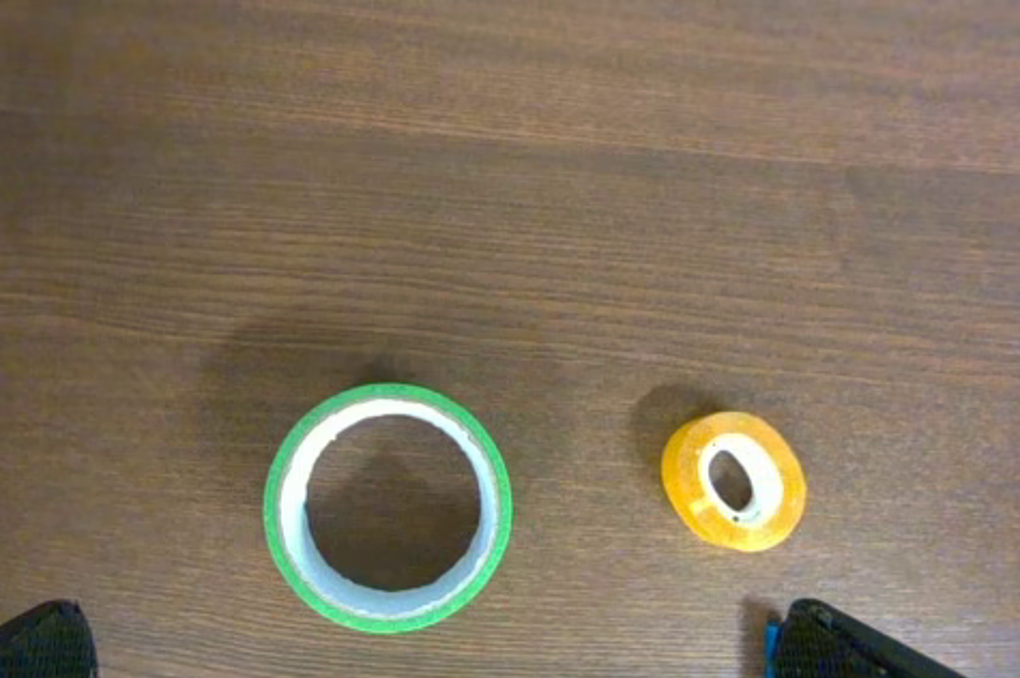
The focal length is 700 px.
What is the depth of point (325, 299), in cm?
31.5
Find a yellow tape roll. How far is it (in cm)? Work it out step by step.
Position in the image: (748, 528)
Endpoints: (694, 421), (776, 544)
Apparent span = sqrt((776 - 694)^2 + (544 - 421)^2) = 148 px
True span ≈ 6.0 cm
Distance from the camera = focal length * true span / apparent span = 700 * 6.0 / 148 = 28.4 cm
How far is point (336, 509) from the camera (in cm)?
30.1
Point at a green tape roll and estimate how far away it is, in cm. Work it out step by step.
Position in the image: (370, 610)
Endpoints: (265, 508), (512, 508)
Apparent span = 512 - 265 = 247 px
True span ≈ 8.9 cm
Distance from the camera = focal length * true span / apparent span = 700 * 8.9 / 247 = 25.2 cm
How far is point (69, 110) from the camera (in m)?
0.327
